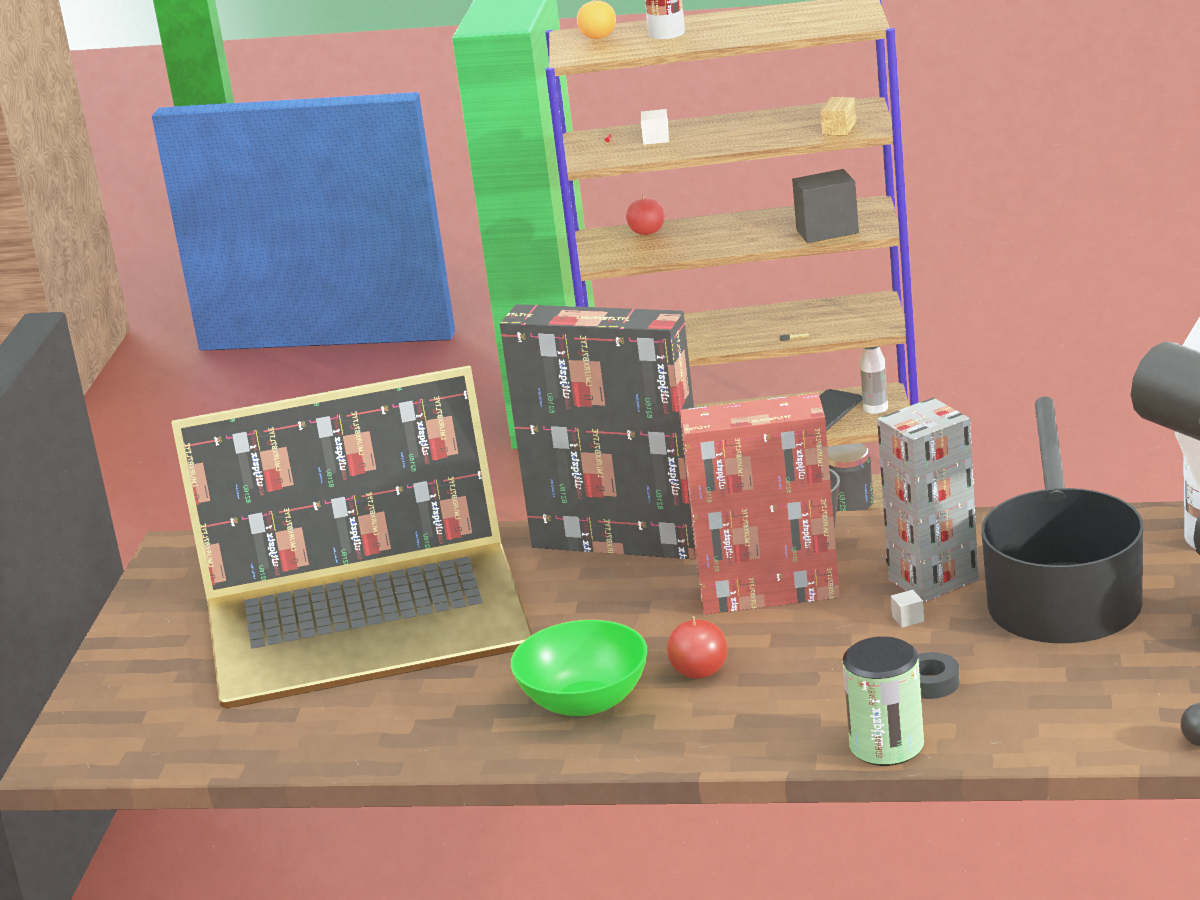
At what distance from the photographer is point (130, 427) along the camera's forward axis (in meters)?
5.286

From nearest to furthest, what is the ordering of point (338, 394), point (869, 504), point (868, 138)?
point (338, 394)
point (868, 138)
point (869, 504)

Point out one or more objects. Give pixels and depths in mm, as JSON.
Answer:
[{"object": "box", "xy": [601, 427], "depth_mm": 2944}]

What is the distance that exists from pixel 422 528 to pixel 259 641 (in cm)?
24.6

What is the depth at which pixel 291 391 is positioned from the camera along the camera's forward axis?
17.557 feet

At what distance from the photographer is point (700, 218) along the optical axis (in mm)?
4478

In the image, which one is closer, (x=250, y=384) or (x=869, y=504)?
(x=869, y=504)

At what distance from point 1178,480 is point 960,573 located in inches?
73.20

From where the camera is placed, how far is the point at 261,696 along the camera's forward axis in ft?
9.240

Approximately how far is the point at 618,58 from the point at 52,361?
1023 millimetres

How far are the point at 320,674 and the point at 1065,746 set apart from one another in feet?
2.651

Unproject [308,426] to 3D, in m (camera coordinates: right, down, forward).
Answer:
(-0.334, -0.027, 2.989)

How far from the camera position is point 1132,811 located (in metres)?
3.764

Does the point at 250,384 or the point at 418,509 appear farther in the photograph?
the point at 250,384

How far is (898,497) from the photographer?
9.255 feet

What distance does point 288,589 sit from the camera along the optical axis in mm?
3010

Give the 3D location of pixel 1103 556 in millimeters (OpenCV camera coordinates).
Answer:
(552, 117, 2858)

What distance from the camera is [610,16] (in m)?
4.240
